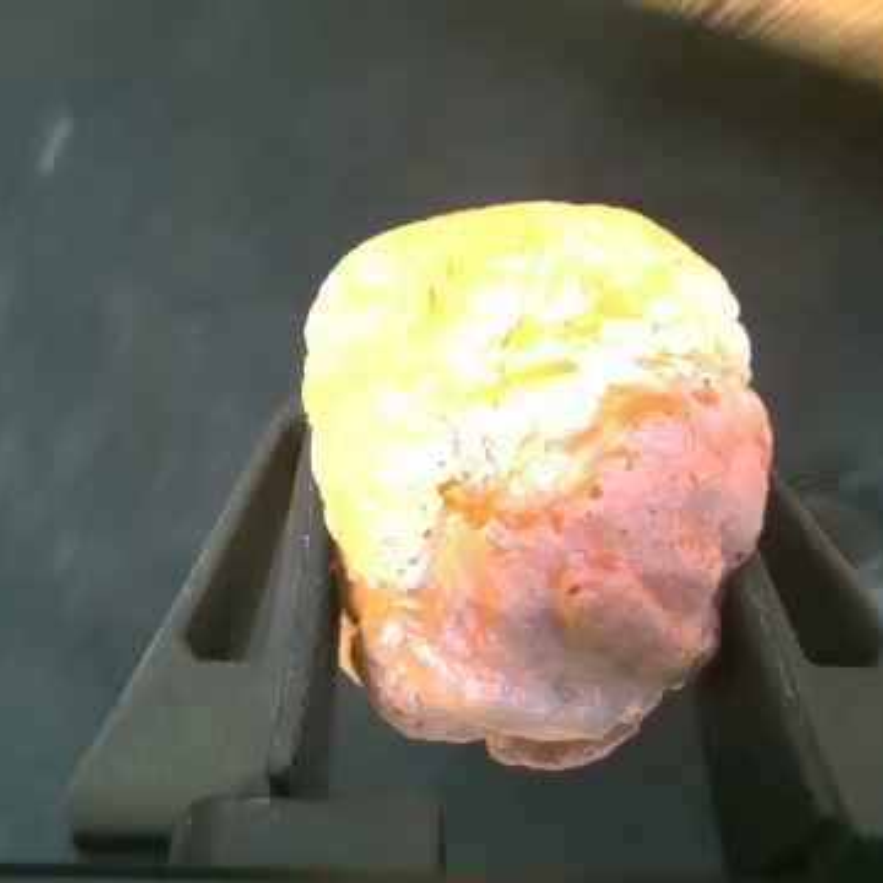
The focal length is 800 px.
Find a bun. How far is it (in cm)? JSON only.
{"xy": [535, 442], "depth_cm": 7.5}
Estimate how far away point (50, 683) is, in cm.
22.5
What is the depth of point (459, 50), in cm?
17.3
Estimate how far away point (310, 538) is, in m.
0.090
